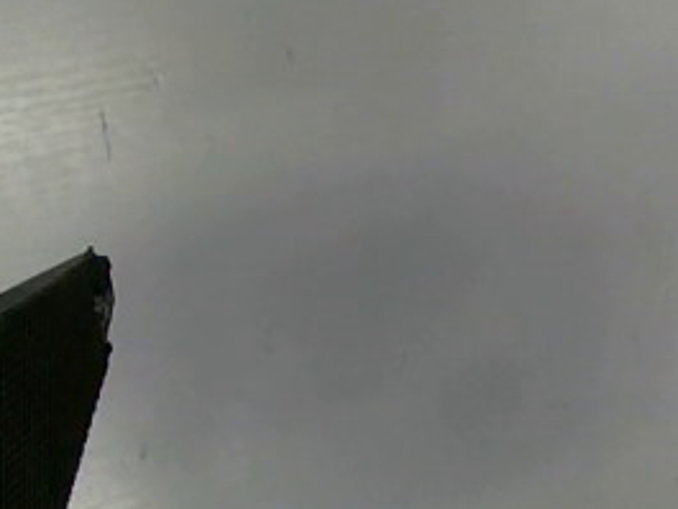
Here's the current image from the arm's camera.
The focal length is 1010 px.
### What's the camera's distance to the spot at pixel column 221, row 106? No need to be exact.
Approximately 13 in

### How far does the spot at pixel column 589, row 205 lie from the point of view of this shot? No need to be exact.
Approximately 14 in

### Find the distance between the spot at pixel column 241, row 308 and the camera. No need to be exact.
Approximately 13 in

